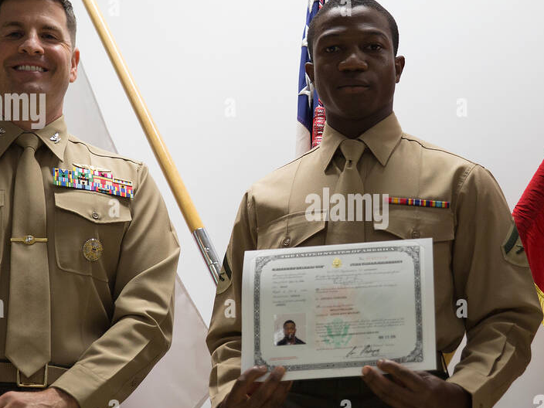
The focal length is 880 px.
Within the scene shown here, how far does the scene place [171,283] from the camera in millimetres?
2309

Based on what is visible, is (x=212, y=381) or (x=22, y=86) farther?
(x=22, y=86)

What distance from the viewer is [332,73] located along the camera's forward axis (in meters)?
2.14

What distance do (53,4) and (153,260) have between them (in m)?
0.79

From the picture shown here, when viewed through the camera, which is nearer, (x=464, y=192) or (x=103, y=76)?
(x=464, y=192)

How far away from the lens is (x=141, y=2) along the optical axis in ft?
12.3

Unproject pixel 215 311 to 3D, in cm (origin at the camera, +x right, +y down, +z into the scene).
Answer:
(-14, 26, 215)

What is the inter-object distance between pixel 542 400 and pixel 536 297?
4.26 ft

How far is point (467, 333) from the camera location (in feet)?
6.64

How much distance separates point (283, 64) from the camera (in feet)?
11.8

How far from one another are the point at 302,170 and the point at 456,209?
41 cm

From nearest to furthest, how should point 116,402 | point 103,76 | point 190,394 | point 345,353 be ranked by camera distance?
point 345,353 → point 116,402 → point 190,394 → point 103,76

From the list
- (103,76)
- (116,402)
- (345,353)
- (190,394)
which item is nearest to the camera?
(345,353)

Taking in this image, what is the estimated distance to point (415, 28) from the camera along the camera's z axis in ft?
11.6

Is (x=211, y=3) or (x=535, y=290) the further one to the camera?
(x=211, y=3)

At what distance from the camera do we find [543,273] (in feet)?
9.62

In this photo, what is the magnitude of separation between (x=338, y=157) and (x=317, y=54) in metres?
0.26

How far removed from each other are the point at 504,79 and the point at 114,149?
1.50 m

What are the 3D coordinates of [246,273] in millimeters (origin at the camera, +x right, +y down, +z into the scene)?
(-55, 152, 1909)

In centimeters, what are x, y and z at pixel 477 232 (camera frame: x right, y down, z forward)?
(47, 6, 200)

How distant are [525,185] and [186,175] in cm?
132

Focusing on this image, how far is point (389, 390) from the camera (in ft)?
5.66

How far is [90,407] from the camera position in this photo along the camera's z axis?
206cm
